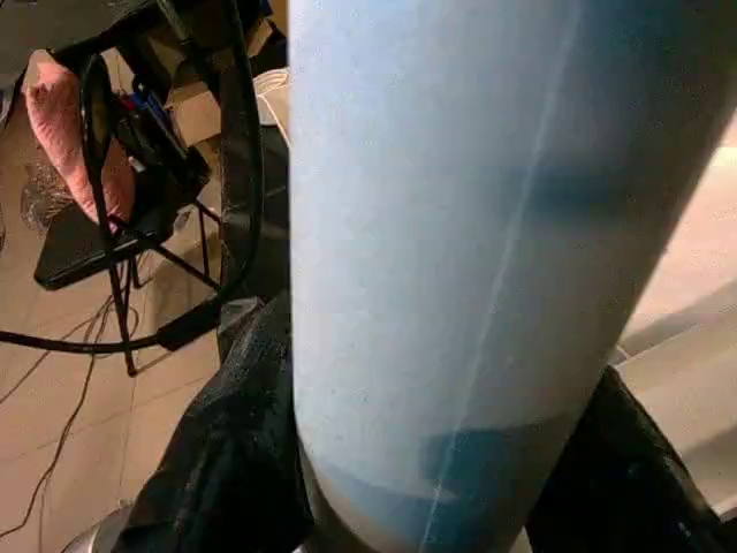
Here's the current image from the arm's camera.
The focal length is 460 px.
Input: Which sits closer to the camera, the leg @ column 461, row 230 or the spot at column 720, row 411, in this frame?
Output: The leg @ column 461, row 230 is nearer.
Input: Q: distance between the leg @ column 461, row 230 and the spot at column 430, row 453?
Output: Somewhere around 3.2 cm.
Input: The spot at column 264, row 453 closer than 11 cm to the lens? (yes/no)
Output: yes
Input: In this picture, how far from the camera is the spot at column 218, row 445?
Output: 6.1 cm, roughly.
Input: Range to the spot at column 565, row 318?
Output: It's roughly 5.1 cm from the lens.
